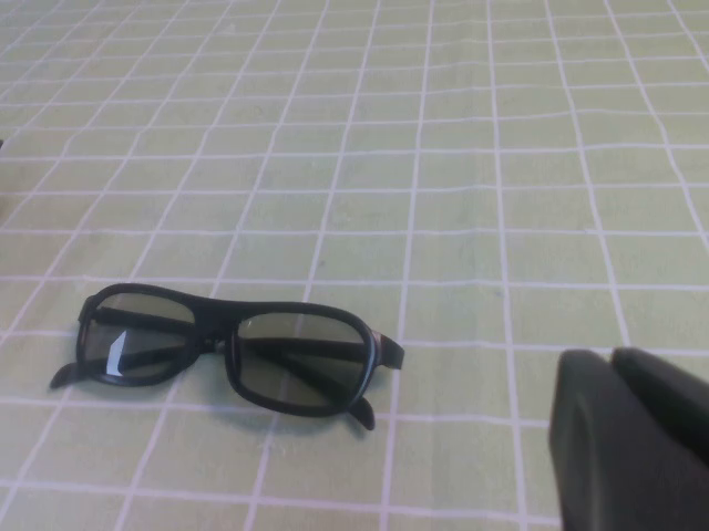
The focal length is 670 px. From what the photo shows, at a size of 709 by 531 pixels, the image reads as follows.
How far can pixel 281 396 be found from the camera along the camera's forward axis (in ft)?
0.943

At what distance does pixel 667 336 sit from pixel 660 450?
9.48 inches

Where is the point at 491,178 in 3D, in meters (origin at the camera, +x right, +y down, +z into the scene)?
(0.084, -0.061, 0.407)

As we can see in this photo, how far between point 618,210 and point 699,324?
89 millimetres

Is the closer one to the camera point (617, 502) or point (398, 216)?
point (617, 502)

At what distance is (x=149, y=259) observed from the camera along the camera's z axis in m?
0.378

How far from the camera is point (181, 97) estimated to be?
0.531 metres

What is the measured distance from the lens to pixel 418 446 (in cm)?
26.9

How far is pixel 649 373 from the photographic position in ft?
0.342

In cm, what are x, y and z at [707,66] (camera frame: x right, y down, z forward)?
(25.5, -15.4, 48.7)

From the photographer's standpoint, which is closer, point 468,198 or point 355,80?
point 468,198

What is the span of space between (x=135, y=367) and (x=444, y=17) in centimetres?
44.2

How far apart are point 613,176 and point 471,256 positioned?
4.32 inches

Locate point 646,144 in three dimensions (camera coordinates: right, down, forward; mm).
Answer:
(181, -84, 417)

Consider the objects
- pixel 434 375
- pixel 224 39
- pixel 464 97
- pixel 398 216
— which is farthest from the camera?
pixel 224 39

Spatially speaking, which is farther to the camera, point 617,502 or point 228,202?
point 228,202

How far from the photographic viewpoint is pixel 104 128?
1.651ft

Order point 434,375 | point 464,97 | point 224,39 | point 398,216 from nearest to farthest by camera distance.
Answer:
point 434,375 < point 398,216 < point 464,97 < point 224,39

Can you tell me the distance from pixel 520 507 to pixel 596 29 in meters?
0.442

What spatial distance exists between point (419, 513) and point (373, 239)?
0.547 feet

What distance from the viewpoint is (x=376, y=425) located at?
10.96 inches

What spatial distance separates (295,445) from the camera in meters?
0.274

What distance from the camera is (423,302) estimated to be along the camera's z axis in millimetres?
330
